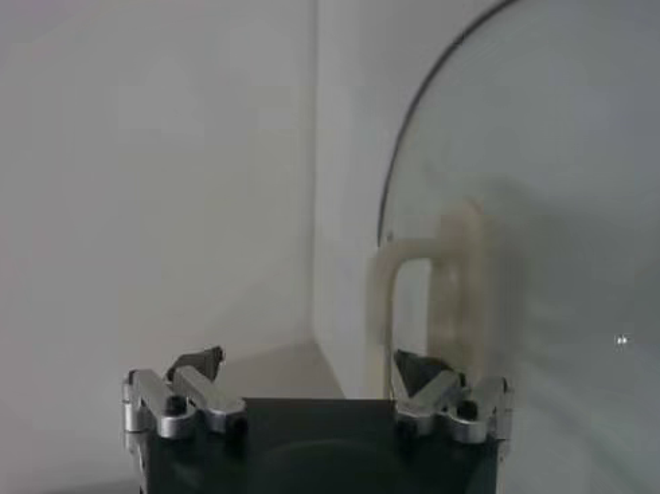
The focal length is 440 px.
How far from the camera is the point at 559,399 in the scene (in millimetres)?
186

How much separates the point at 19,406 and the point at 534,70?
62.3 centimetres

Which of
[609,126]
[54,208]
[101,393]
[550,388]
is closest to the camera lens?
[609,126]

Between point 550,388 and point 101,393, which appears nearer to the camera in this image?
point 550,388

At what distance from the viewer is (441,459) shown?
13.8 centimetres

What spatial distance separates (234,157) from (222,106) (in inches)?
2.19

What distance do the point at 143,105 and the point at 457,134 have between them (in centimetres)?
34.0

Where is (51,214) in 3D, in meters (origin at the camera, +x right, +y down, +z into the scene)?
(-0.299, -0.035, 0.449)

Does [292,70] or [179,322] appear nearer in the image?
[292,70]

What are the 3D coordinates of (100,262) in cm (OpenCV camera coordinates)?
(-26.1, 1.8, 48.0)

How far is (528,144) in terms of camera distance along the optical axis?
192 mm

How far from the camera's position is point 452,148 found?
0.802 feet

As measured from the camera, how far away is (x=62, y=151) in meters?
0.432

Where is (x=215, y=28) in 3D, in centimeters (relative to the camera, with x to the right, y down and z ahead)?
(-11.6, -22.0, 43.6)

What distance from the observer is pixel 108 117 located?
0.434 m

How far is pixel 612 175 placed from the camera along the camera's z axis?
6.22 inches

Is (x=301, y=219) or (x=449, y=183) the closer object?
(x=449, y=183)

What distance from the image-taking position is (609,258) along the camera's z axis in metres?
0.162

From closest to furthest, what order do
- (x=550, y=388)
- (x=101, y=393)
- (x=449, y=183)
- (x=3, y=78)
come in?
1. (x=550, y=388)
2. (x=449, y=183)
3. (x=3, y=78)
4. (x=101, y=393)

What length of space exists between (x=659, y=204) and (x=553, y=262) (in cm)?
4.7

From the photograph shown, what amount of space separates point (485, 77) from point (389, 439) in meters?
0.168

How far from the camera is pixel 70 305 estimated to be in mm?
486

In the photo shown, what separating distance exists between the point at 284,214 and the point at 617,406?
40.5 cm
